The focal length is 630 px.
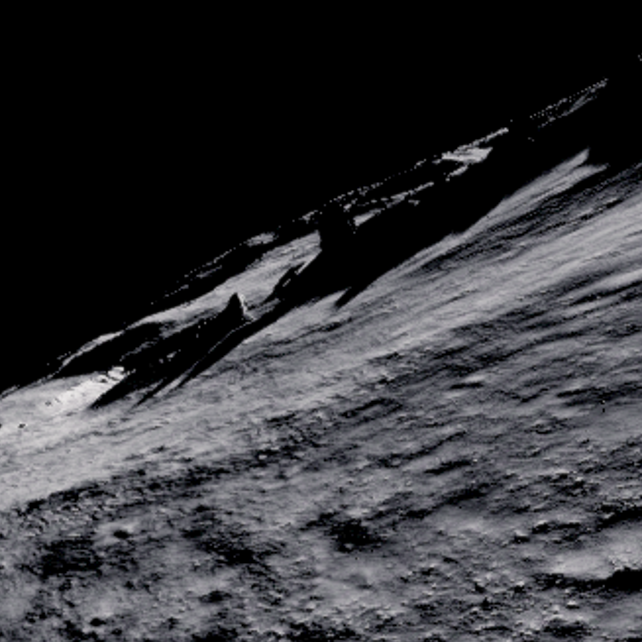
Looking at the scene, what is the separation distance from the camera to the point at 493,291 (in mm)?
20328

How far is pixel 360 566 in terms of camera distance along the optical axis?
8.26 metres

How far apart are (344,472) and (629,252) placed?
9535mm

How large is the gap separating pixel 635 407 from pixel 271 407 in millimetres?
12155

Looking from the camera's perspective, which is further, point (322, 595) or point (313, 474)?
point (313, 474)

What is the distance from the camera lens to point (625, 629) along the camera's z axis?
5.49m

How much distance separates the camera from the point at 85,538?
1453 cm

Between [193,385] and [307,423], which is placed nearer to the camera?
[307,423]

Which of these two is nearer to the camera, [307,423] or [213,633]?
[213,633]

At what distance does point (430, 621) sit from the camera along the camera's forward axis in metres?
6.59

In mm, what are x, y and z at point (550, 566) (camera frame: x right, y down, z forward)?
(2354, 2619, 6684)

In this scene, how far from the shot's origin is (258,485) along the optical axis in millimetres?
13003

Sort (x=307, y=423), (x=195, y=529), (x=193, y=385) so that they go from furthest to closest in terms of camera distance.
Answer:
(x=193, y=385) > (x=307, y=423) > (x=195, y=529)

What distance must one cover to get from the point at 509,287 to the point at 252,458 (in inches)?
369

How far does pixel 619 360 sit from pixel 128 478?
13703 mm

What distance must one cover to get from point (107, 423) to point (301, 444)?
2090 centimetres

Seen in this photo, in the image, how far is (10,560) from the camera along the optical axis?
15223mm

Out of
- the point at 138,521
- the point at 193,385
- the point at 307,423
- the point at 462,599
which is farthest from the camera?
the point at 193,385

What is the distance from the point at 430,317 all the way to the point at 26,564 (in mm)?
14345

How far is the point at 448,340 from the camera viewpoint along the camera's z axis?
17.3m

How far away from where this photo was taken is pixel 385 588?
7534mm

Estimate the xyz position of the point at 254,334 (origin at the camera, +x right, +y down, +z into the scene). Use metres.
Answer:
(-4.39, 1.15, 39.48)

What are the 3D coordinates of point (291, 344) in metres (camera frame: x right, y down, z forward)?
(-1.60, 1.37, 30.48)
